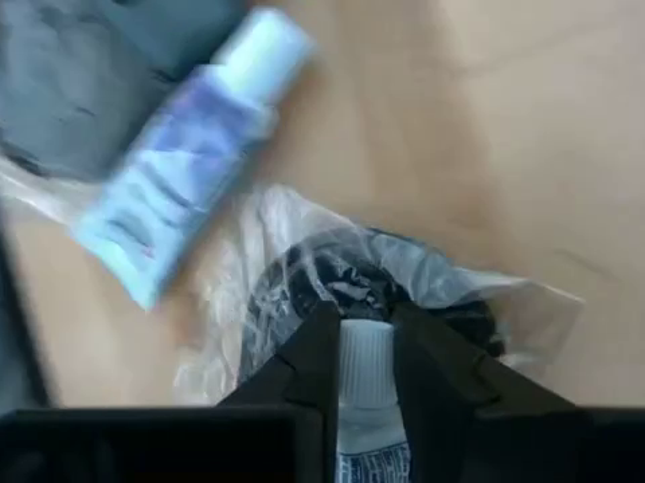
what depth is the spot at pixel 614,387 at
10.1 cm
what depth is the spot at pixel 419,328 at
8.7 cm
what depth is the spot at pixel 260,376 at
6.7 cm
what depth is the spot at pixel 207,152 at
11.4 cm
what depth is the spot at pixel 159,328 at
14.9 cm
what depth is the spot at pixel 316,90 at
12.2 cm
